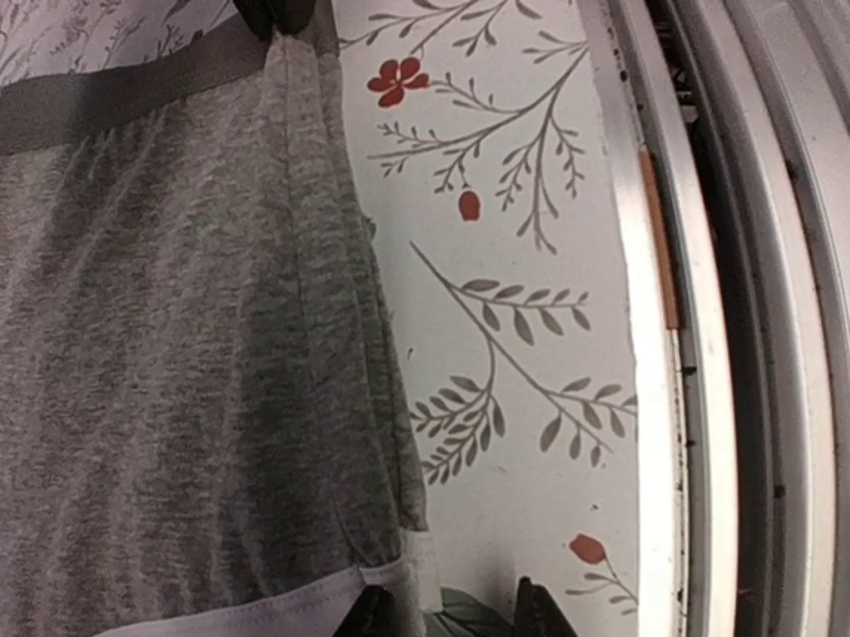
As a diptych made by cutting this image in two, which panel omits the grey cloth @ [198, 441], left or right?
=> right
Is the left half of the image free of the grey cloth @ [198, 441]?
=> no
